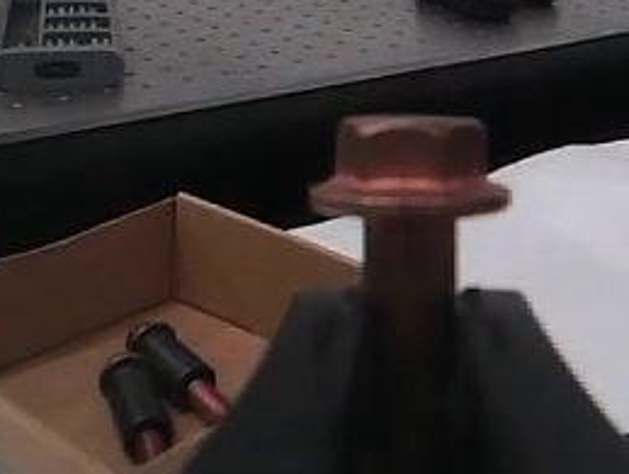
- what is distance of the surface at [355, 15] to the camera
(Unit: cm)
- I'd estimate 82.7 centimetres.
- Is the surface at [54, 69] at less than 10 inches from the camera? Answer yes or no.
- No
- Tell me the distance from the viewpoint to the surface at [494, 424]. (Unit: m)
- The surface at [494, 424] sits about 0.092 metres away.
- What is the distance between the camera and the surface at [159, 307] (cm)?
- Roughly 53.8 centimetres.
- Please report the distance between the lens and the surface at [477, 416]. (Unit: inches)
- The depth is 3.8 inches.
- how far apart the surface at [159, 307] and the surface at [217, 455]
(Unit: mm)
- Estimated: 454 millimetres.
